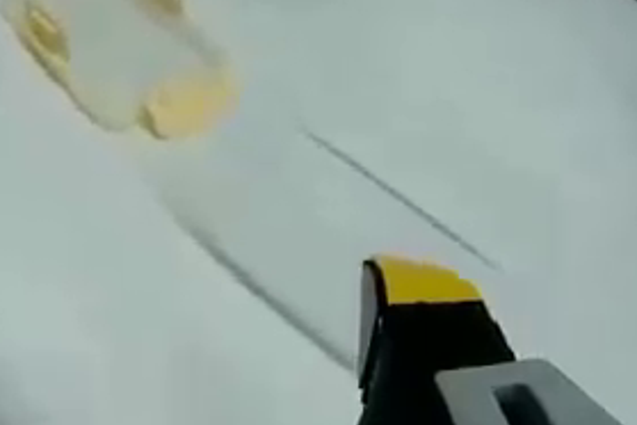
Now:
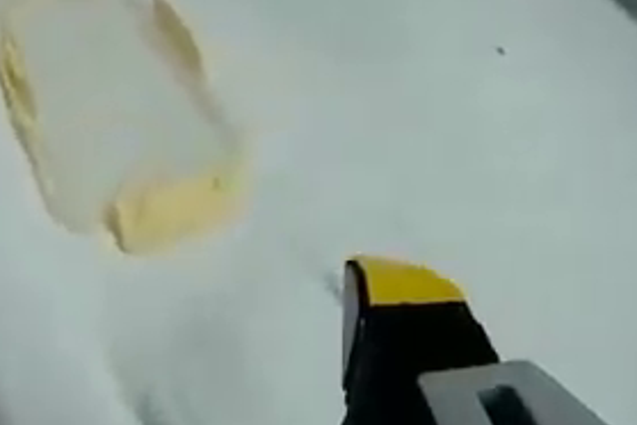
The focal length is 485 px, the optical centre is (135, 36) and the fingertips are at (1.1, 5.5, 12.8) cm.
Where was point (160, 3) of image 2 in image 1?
out of view
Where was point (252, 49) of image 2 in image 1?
out of view
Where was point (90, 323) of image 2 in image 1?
[148, 190]
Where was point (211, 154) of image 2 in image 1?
[204, 70]
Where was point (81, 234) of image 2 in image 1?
[120, 133]
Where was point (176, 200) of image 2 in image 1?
[192, 103]
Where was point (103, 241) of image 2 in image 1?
[140, 134]
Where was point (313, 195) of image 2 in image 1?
[292, 88]
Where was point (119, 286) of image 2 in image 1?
[159, 162]
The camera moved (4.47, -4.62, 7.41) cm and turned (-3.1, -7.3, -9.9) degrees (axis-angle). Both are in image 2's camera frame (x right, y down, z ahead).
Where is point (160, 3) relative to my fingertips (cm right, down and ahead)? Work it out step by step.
In image 1: out of view, so can't triangulate
Estimated depth ≈ 30.7 cm
Right of the camera = (x − centre x) × depth / focal length = (160 − 135) × 30.7 / 485 = 1.6 cm
Down from the camera = (y − centre y) × depth / focal length = (3 − 36) × 30.7 / 485 = -2.1 cm
Offset = (right, down, depth) − fingertips = (1.6, -2.1, 30.7) − (1.1, 5.5, 12.8) = (0.5, -7.6, 17.9) cm
Between the fingers? no
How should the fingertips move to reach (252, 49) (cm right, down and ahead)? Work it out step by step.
In image 1: out of view, so can't triangulate
Estimated depth ≈ 31.8 cm
Right of the camera = (x − centre x) × depth / focal length = (252 − 135) × 31.8 / 485 = 7.7 cm
Down from the camera = (y − centre y) × depth / focal length = (49 − 36) × 31.8 / 485 = 0.9 cm
Offset = (right, down, depth) − fingertips = (7.7, 0.9, 31.8) − (1.1, 5.5, 12.8) = (6.6, -4.6, 19.0) cm
Between the fingers? no
